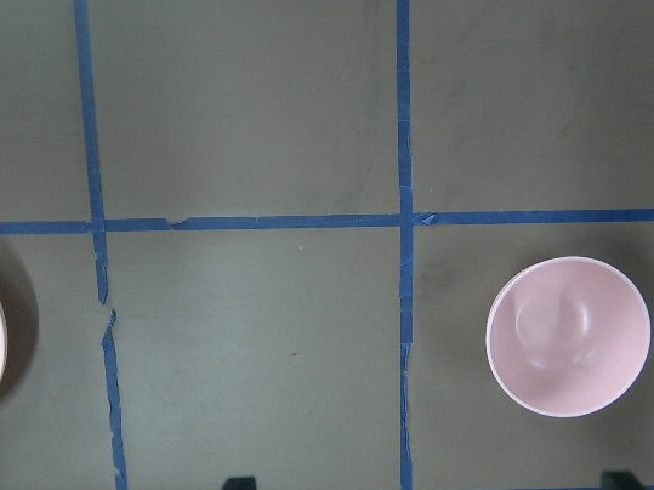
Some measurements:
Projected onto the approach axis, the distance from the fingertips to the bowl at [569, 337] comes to 30 cm.
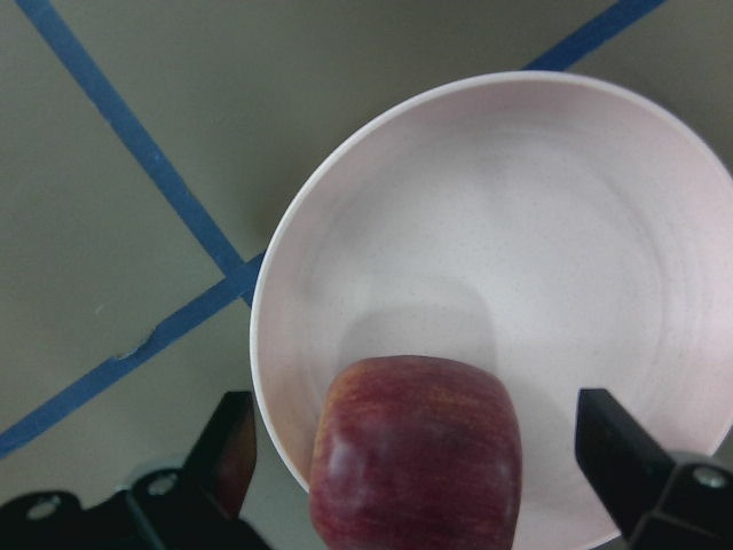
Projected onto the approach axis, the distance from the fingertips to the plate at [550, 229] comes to 7 cm.
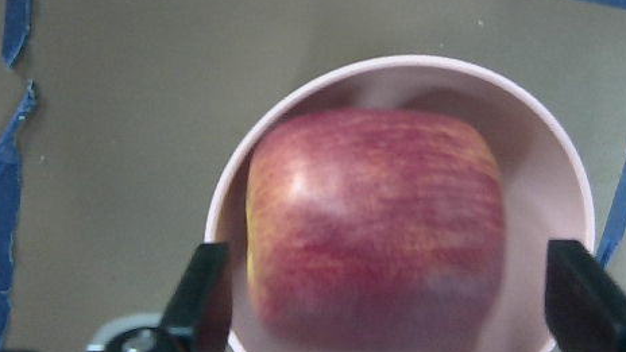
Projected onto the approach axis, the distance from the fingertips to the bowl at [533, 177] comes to 6 cm.
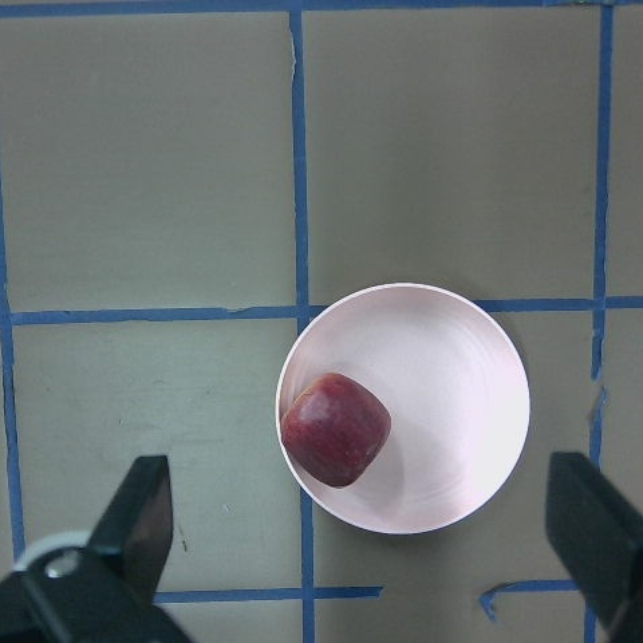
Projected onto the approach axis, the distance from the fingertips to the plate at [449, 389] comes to 34 cm.
